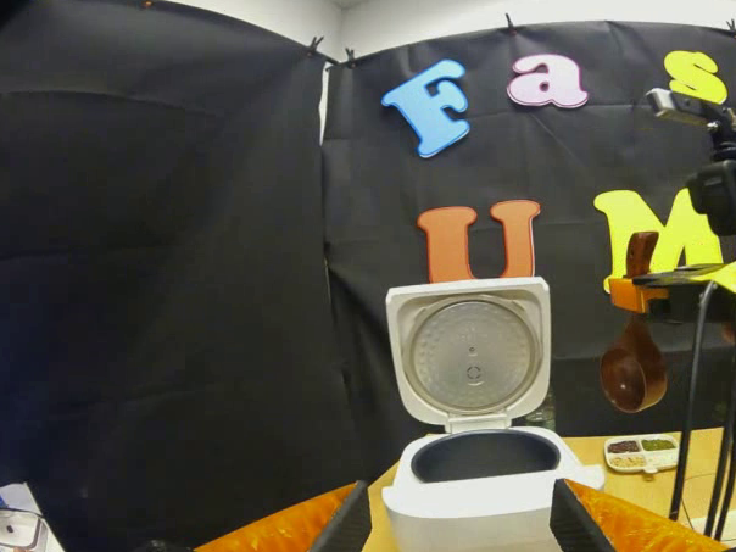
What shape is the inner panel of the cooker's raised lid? Round.
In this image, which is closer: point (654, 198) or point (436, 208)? Point (654, 198).
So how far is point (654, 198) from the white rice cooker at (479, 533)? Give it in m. About 0.921 m.
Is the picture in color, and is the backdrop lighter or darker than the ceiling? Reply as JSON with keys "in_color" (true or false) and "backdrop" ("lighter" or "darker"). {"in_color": true, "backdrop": "darker"}
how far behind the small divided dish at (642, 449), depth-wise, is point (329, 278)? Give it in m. About 0.556 m.
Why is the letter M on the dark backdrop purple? It's yellow, not purple.
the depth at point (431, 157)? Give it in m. About 1.041 m.
